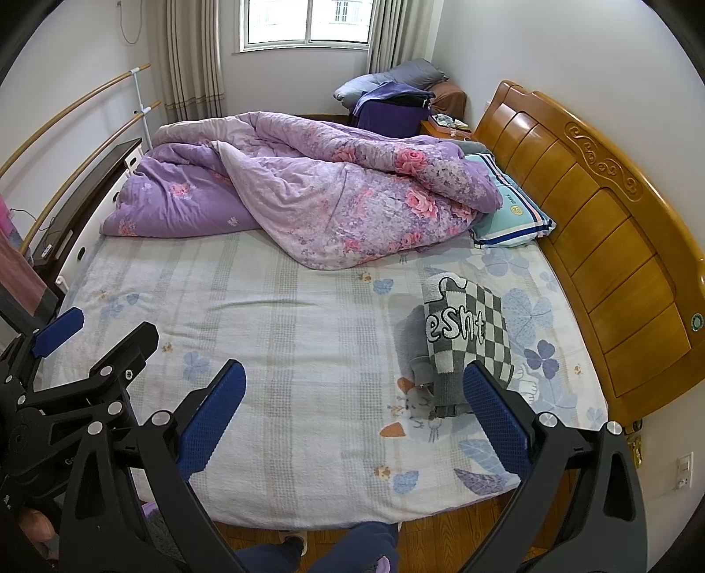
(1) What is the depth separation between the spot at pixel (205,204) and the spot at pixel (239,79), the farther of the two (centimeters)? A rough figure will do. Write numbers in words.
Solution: One hundred thirty-two centimetres.
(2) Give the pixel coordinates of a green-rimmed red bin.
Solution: No green-rimmed red bin in this image.
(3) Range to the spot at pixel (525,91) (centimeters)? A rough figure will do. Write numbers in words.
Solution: Ninety-nine centimetres.
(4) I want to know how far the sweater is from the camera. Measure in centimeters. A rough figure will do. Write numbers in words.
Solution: Fifty-seven centimetres.
